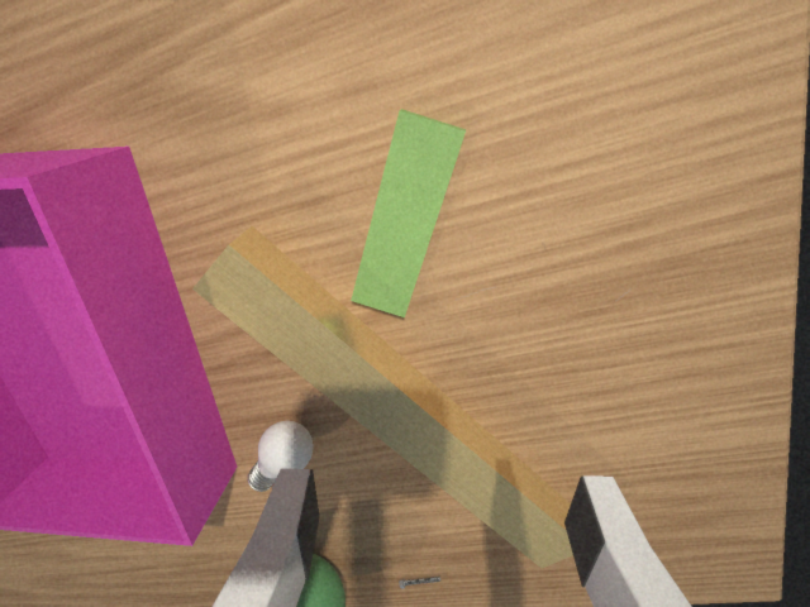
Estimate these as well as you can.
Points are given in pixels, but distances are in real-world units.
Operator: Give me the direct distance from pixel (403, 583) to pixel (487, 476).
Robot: Approximately 12.6 centimetres
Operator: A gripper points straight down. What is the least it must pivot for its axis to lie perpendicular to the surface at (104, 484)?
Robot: Approximately 90°
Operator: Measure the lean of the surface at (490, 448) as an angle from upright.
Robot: Approximately 0°
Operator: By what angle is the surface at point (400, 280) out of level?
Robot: Approximately 0°
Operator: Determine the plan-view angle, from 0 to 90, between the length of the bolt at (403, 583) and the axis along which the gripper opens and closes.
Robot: Approximately 24°
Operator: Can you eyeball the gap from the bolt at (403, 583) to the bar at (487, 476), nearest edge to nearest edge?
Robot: Approximately 7.0 centimetres
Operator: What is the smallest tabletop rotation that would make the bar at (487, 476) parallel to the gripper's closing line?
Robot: Approximately 43°
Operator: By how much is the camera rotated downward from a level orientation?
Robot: Approximately 60°
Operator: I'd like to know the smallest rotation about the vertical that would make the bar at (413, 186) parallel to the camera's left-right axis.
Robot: Approximately 74°
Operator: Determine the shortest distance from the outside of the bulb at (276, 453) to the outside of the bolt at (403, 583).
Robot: Approximately 10.8 centimetres
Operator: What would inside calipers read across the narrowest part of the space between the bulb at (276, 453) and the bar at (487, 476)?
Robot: Approximately 3.5 centimetres
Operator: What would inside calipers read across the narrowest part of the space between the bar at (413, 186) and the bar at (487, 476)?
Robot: Approximately 0.7 centimetres
